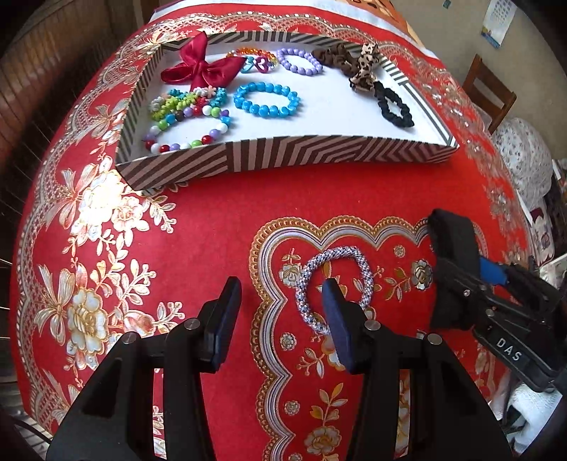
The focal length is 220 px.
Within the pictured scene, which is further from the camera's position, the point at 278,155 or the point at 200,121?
the point at 200,121

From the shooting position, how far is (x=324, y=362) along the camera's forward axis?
0.413ft

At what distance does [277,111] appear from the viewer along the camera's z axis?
0.588ft

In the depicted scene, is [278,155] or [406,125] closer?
[278,155]

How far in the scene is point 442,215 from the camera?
158mm

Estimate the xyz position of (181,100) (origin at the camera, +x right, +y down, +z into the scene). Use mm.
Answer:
(-96, -129, 170)

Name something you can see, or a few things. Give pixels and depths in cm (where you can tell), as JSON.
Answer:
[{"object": "red bow", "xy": [202, 67], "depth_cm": 17.8}, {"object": "striped tray", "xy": [319, 153], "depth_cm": 15.2}, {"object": "leopard-print bow", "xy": [365, 67], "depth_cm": 18.0}, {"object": "red patterned tablecloth", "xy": [212, 227], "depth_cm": 14.6}, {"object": "wooden chair", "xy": [489, 92]}, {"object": "grey-and-white beaded bracelet", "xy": [342, 253]}]

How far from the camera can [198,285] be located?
5.20 inches

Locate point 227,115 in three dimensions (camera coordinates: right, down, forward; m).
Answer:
(-0.047, -0.105, 0.172)

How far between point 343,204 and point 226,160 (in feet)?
0.308

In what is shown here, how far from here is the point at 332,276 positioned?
0.146 m

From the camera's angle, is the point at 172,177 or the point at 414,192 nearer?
the point at 172,177

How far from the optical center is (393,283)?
15.1 centimetres

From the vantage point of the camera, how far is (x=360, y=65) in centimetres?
19.9

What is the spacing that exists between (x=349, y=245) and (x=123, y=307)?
0.171 m

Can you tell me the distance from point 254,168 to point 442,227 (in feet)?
0.541

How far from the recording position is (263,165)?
0.507 ft

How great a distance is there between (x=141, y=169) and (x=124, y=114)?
0.135 m
